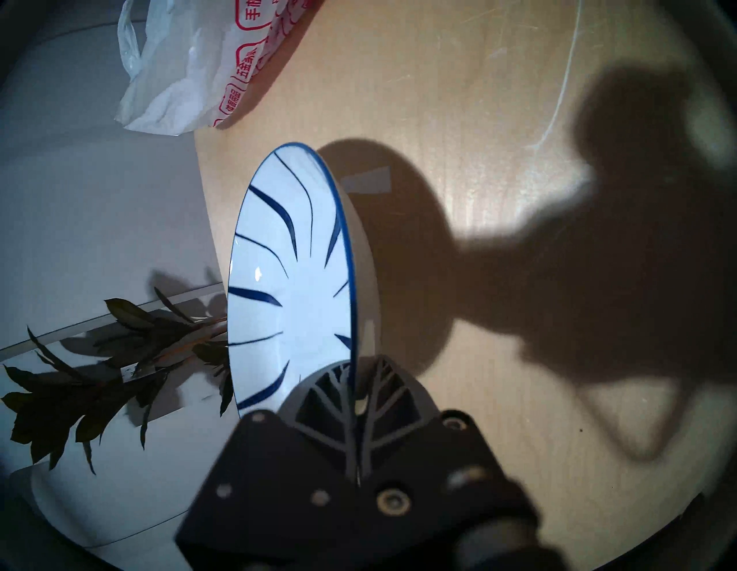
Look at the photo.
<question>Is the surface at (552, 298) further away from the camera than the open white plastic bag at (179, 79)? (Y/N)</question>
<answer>N</answer>
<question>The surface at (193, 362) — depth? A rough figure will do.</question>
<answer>50 in</answer>
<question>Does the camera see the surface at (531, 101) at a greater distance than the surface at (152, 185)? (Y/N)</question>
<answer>N</answer>
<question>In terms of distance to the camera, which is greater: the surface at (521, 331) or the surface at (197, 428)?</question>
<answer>the surface at (197, 428)</answer>
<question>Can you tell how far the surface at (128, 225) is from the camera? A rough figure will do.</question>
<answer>45 in</answer>
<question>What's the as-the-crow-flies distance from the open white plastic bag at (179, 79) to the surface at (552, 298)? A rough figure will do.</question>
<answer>11 in</answer>
